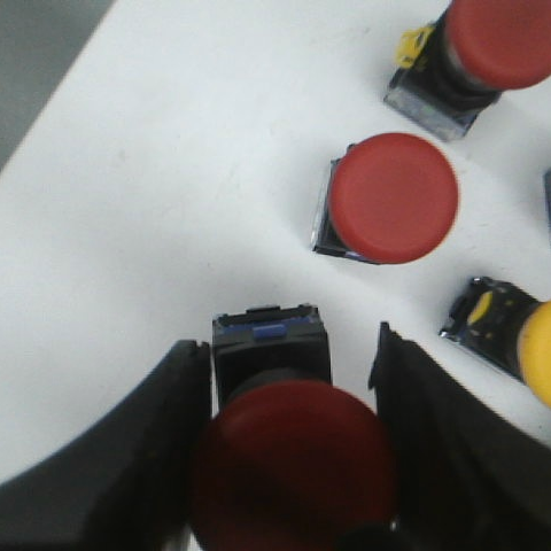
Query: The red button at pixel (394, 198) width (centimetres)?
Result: 3.7
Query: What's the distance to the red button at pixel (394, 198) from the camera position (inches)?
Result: 6.4
